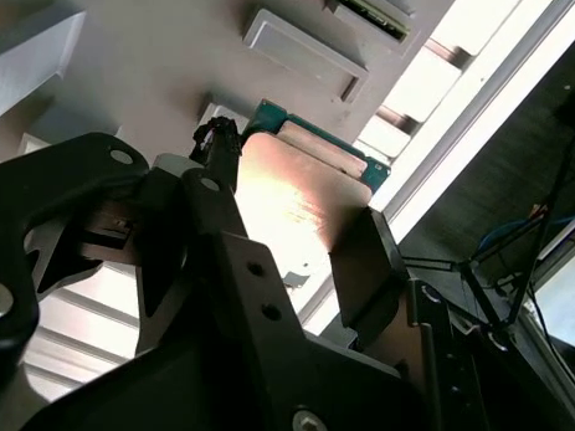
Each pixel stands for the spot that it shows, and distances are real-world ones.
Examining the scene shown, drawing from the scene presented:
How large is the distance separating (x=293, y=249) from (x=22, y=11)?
16.6 cm

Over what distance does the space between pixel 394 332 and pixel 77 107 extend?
0.196 meters

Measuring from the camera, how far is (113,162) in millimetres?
105

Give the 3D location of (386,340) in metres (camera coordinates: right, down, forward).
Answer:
(0.023, 0.029, 0.114)

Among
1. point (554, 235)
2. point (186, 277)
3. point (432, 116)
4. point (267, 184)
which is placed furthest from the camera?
point (554, 235)

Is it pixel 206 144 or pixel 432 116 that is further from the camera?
pixel 432 116

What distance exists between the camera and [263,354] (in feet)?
0.237

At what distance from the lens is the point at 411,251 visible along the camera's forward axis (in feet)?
4.432

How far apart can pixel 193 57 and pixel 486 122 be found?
15.3cm

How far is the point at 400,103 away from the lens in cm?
25.3

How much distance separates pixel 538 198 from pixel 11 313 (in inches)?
54.89

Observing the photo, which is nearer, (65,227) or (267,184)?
(65,227)

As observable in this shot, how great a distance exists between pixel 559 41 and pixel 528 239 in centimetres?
108.4

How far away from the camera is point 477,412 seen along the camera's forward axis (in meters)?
0.086

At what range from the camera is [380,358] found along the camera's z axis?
111 mm

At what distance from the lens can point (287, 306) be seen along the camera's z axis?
86mm

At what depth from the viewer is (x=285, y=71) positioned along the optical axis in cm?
23.3

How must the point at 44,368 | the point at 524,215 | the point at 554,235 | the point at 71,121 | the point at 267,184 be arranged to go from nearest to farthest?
the point at 267,184, the point at 71,121, the point at 44,368, the point at 554,235, the point at 524,215

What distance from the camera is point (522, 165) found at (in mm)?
1228

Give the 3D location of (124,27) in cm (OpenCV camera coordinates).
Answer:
(-7.4, -8.5, 22.0)

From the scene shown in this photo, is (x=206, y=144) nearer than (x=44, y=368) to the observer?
Yes

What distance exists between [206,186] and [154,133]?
14.8cm

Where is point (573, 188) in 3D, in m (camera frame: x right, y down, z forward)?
(0.688, -0.066, 1.219)
